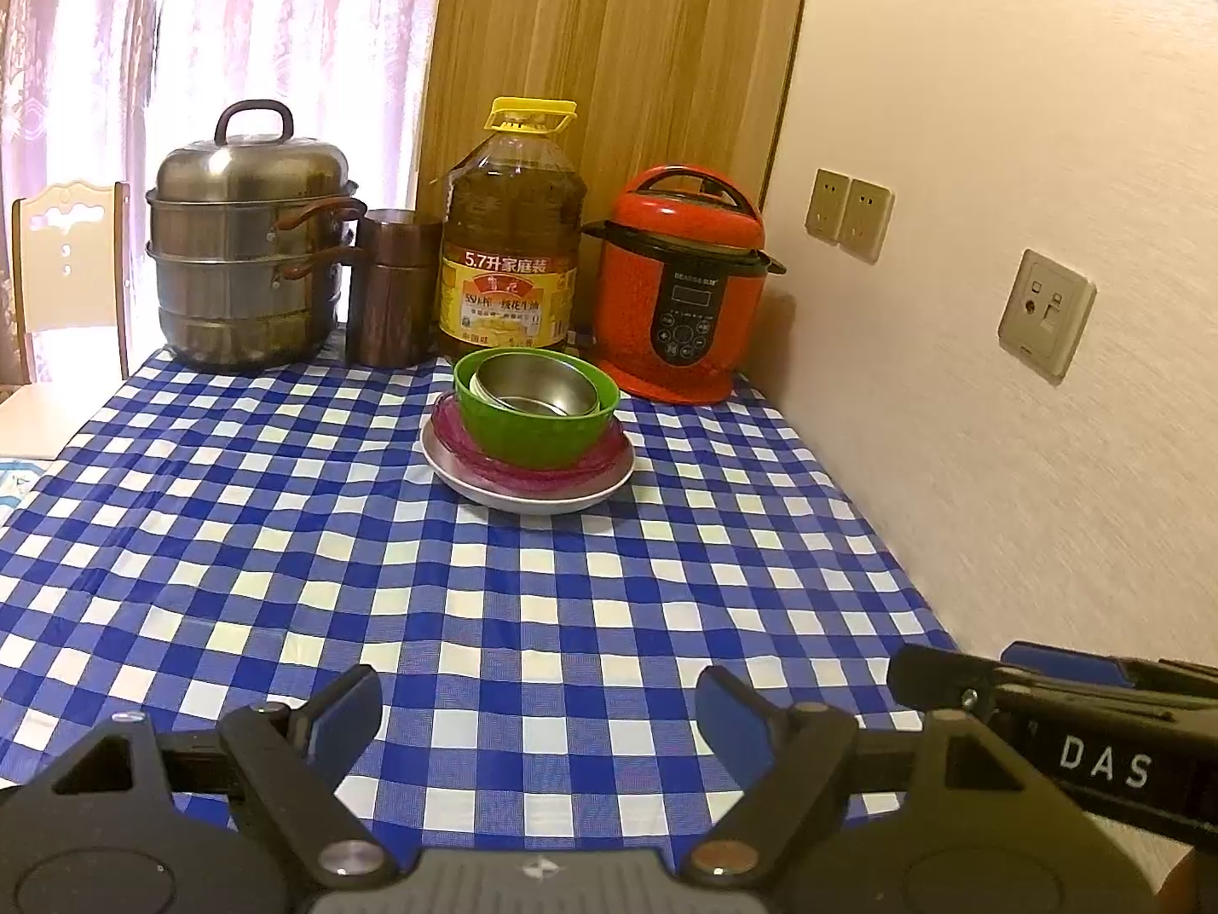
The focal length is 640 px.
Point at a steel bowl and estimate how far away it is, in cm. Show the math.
Position in the image: (515, 379)
Edge pixels: (475, 372), (597, 395)
Size in pixels = sqrt((597 - 475)^2 + (395 - 372)^2) = 124 px
True size ≈ 11.6 cm
Depth = focal length * true size / size in pixels = 640 * 11.6 / 124 = 59.9 cm
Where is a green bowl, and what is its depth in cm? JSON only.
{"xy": [534, 441], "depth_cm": 52.7}
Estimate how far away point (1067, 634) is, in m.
0.356
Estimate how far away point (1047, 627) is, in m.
0.378
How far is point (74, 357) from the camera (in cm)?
136.2
